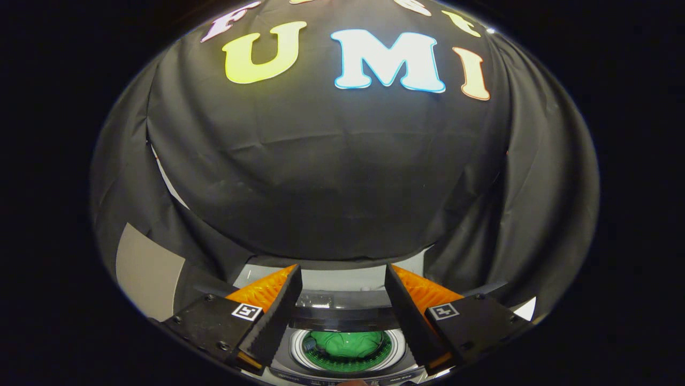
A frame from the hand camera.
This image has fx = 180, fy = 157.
What's the distance to the point at (197, 217) from the camera position? Give it in cm. I'd say 71.5cm.
What depth would a depth sensor at the camera report for the point at (268, 85)? Give it in cm. About 43.1cm.
Does the camera see the point at (297, 145) at a greater distance than the point at (321, 95)? yep
